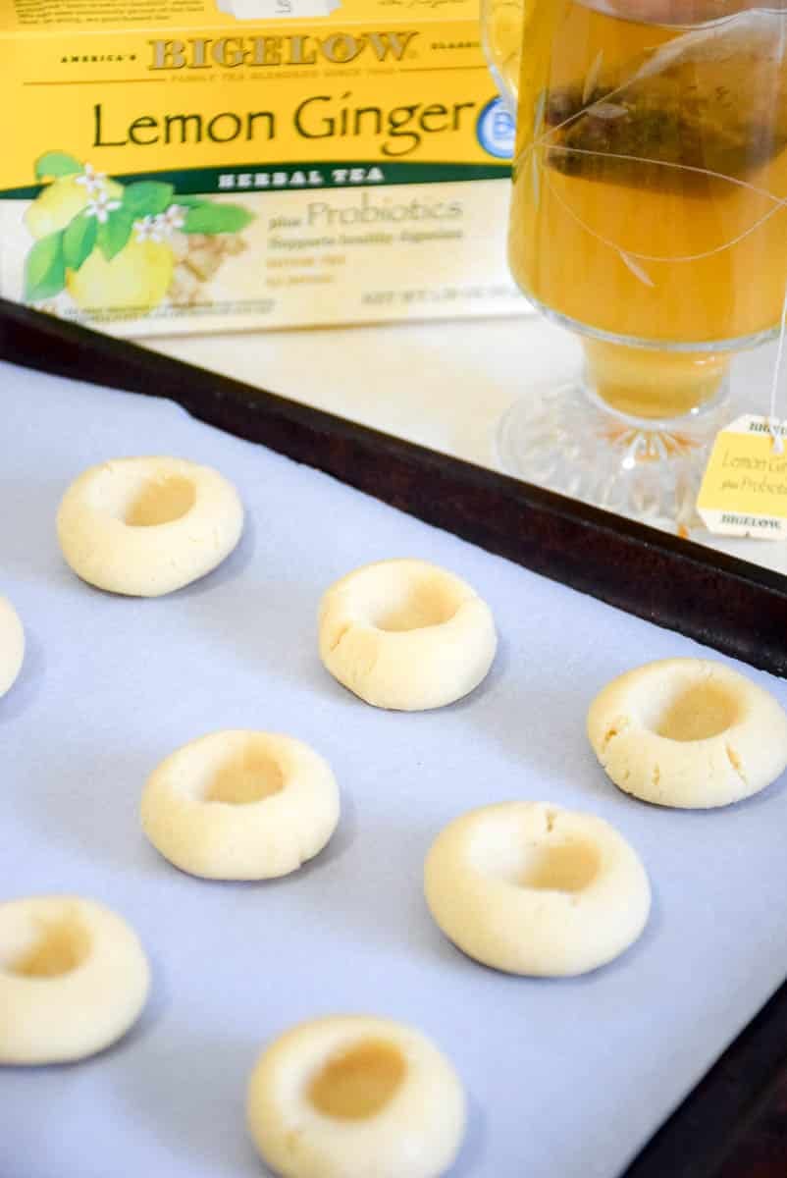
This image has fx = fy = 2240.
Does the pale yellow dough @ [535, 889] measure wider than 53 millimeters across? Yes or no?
No
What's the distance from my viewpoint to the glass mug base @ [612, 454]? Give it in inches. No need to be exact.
Approximately 24 inches
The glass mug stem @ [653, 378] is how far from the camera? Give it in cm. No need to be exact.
Approximately 59 centimeters
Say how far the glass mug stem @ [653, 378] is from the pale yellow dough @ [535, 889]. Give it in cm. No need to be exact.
Approximately 16 centimeters
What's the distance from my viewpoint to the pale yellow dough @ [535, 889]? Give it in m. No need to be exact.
Approximately 0.49 meters
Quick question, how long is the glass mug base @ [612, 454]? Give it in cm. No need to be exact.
Approximately 6 centimeters
